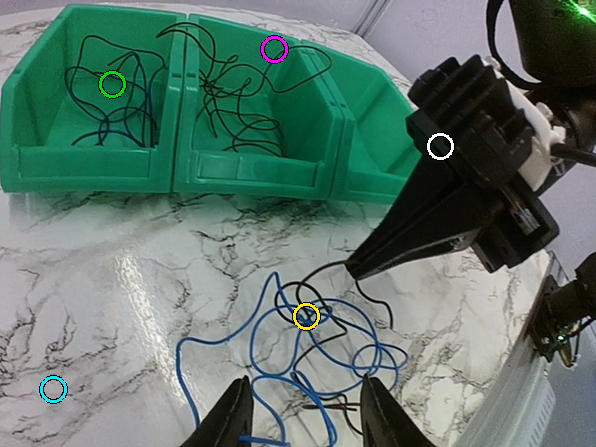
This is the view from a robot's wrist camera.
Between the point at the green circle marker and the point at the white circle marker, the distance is 29.9 centimeters.
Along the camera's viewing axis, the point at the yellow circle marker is 21.7 centimeters out.
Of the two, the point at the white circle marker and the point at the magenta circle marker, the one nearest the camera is the point at the white circle marker.
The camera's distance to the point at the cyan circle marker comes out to 11.9 centimeters.
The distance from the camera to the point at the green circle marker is 25.0 centimeters.
